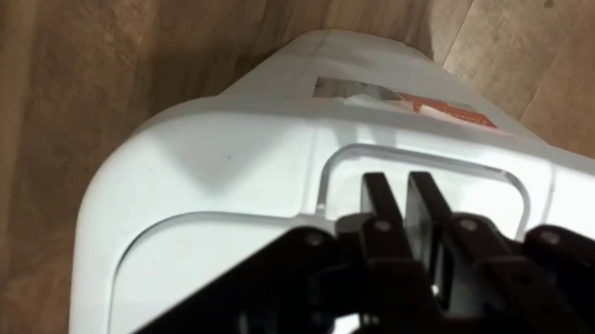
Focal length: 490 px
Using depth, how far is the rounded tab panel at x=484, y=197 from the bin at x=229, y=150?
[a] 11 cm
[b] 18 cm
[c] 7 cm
[a]
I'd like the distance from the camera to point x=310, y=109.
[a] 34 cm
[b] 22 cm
[b]
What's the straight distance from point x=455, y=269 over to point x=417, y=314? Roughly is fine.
4 cm.
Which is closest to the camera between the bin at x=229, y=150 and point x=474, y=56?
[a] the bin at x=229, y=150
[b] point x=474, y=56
[a]
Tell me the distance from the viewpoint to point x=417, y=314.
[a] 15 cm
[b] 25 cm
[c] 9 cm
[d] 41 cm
[c]
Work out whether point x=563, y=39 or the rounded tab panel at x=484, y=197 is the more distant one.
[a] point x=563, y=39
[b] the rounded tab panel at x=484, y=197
[a]
